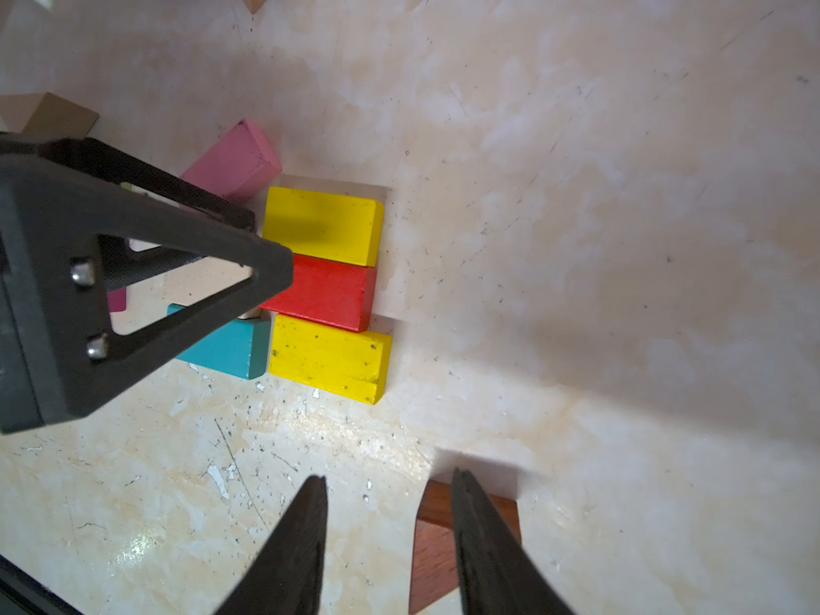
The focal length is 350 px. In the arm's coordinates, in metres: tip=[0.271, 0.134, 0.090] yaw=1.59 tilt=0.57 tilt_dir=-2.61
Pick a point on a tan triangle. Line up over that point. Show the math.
Tan triangle: pixel (45, 114)
Where the gripper would land: (438, 407)
Offset right in the image: about -0.240 m
Offset up in the image: about 0.158 m
Image right, in the arm's axes = (cos(yaw), sin(yaw)) = (cos(1.59), sin(1.59)) = (-0.019, 1.000)
Image up, in the arm's axes = (-sin(yaw), cos(yaw)) = (-1.000, -0.019)
Move = offset right * image right + offset up * image up = -0.240 * (-0.019, 1.000) + 0.158 * (-1.000, -0.019) = (-0.153, -0.243) m
Target = tip + move = (0.271, 0.134) + (-0.153, -0.243) = (0.118, -0.109) m
Distance to move = sqrt((-0.153)^2 + (-0.243)^2) = 0.287 m
Lined up before the move (within 0.02 m)? 0.287 >= 0.02, so no
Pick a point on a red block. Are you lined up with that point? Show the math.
Red block: pixel (321, 292)
Where the gripper would land: (438, 407)
Offset right in the image: about -0.056 m
Offset up in the image: about 0.054 m
Image right, in the arm's axes = (cos(yaw), sin(yaw)) = (cos(1.59), sin(1.59)) = (-0.019, 1.000)
Image up, in the arm's axes = (-sin(yaw), cos(yaw)) = (-1.000, -0.019)
Move = offset right * image right + offset up * image up = -0.056 * (-0.019, 1.000) + 0.054 * (-1.000, -0.019) = (-0.053, -0.057) m
Target = tip + move = (0.271, 0.134) + (-0.053, -0.057) = (0.218, 0.077) m
Distance to move = sqrt((-0.053)^2 + (-0.057)^2) = 0.078 m
Lined up (within 0.02 m)? 0.078 >= 0.02, so no
